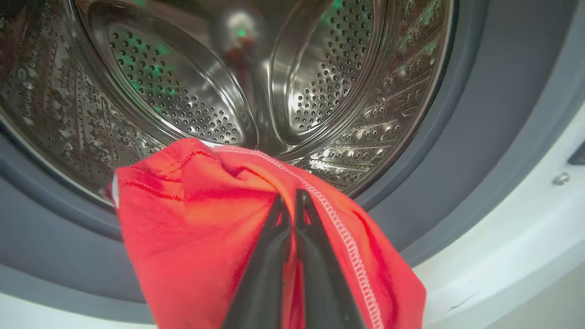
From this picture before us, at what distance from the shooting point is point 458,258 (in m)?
0.15

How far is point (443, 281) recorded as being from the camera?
0.554 ft

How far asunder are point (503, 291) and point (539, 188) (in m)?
0.09

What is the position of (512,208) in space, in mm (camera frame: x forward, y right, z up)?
(127, 129, -17)

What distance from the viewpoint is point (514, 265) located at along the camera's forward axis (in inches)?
5.88

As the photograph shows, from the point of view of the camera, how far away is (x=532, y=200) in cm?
12.4

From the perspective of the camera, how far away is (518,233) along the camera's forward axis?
5.50 inches

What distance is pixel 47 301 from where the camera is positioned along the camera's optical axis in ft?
0.44

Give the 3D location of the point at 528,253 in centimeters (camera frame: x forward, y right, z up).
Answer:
(14.3, 15.9, -5.0)

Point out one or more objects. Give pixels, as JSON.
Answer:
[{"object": "red garment", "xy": [197, 237]}, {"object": "steel drum", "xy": [192, 91]}]

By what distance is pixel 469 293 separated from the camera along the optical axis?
16.6 centimetres

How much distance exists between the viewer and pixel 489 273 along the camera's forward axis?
157mm

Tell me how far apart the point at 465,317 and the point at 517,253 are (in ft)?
0.26
